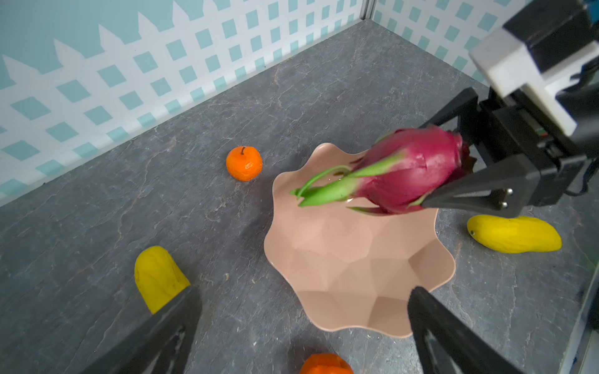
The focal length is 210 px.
(1) A tray lid slides in from the camera's right side. Which is hidden first: the dragon fruit at (416, 159) or the tangerine at (244, 160)?
Solution: the dragon fruit
(2) Which direction, right or left, is a sideways-moving arm going if it passes over the dragon fruit at (416, 159) before the tangerine at (244, 160)?
Solution: left
(3) Suppose scene points in front of the lens get negative z values. Which object's z is the maximum of the two, the tangerine at (244, 160) or the dragon fruit at (416, 159)?
Solution: the dragon fruit
(4) If the yellow fruit at (161, 281) were dragged vertically to the bottom of the photo, would the bottom-left quarter contain it?
Solution: yes
(5) Relative to the yellow fruit at (161, 281), is steering to the right a move toward or away from it?
Solution: away from
